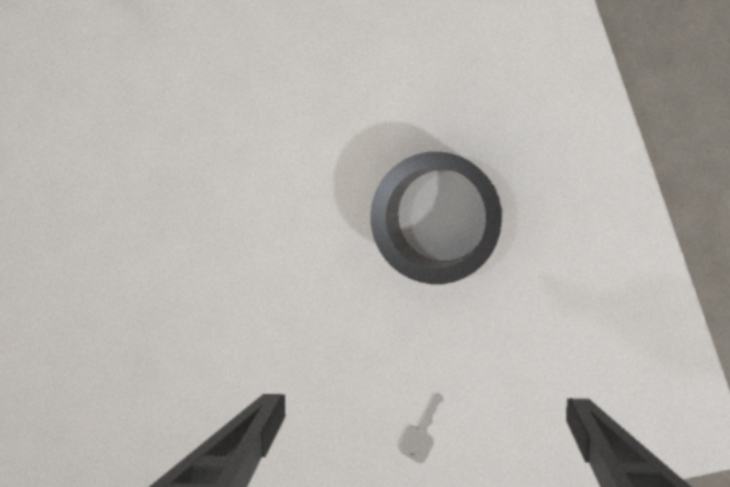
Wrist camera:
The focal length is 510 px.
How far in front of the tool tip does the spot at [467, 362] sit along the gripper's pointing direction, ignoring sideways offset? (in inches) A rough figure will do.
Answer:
11 in
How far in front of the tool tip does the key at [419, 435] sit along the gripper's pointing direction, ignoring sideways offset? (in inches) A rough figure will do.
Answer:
11 in
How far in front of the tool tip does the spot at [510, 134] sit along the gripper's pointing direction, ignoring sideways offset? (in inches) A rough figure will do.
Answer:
12 in
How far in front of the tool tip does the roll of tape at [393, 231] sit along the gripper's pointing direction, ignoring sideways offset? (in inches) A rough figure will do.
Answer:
11 in
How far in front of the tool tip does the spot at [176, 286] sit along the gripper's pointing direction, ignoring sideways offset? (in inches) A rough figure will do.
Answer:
13 in
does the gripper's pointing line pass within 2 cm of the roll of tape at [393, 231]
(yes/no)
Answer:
No
